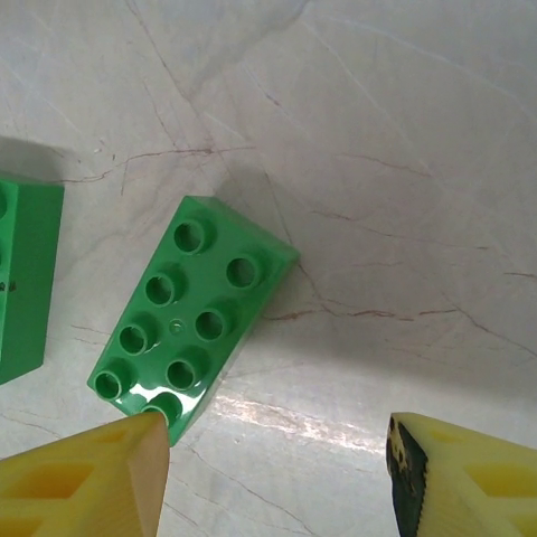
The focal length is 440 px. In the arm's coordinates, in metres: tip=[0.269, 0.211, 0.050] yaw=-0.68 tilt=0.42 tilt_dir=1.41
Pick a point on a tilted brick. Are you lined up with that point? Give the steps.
Tilted brick: at (195, 316)
Spot straight below the gripper: (305, 376)
Gap right in the image ≈ -0.025 m
Gap up in the image ≈ 0.022 m
Image right, in the arm's axes = (cos(yaw), sin(yaw)) = (cos(-0.68), sin(-0.68)) = (0.778, -0.629)
Image up, in the arm's axes = (-sin(yaw), cos(yaw)) = (0.629, 0.778)
Move = gap right × image right + gap up × image up = -0.025 × (0.778, -0.629) + 0.022 × (0.629, 0.778) = (-0.006, 0.033) m
New position = tip + move = (0.269, 0.211) + (-0.006, 0.033) = (0.263, 0.244) m
Length of the move = √((-0.006)² + 0.033²) = 0.034 m
Lined up (within 0.02 m)? 0.034 ≥ 0.02, so no
